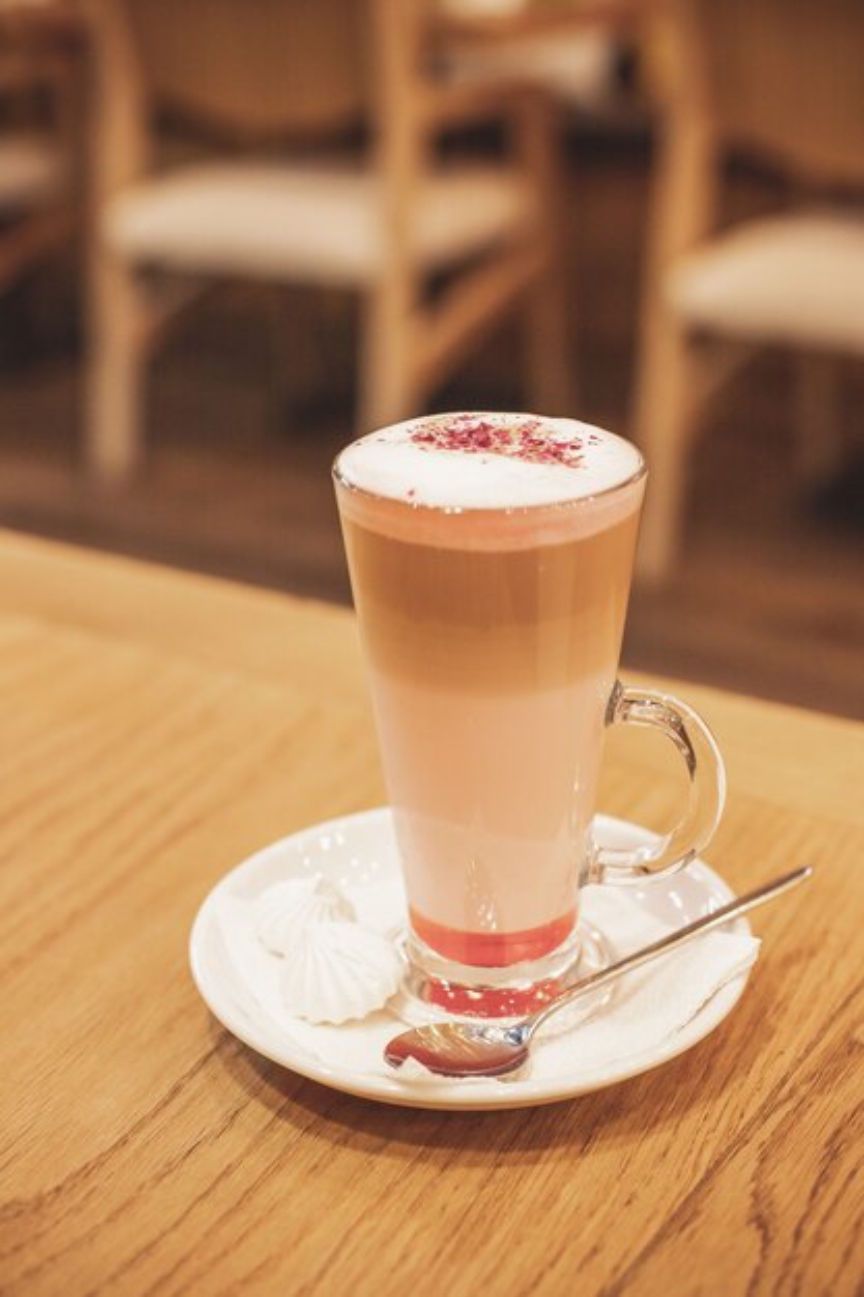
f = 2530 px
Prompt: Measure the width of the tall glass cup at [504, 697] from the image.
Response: 8.4 cm

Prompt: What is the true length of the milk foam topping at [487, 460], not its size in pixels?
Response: 8.1 cm

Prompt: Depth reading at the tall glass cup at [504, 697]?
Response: 68.5 cm

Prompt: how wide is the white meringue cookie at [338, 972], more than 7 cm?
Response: no

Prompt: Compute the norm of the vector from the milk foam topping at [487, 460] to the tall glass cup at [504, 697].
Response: 6.4 cm

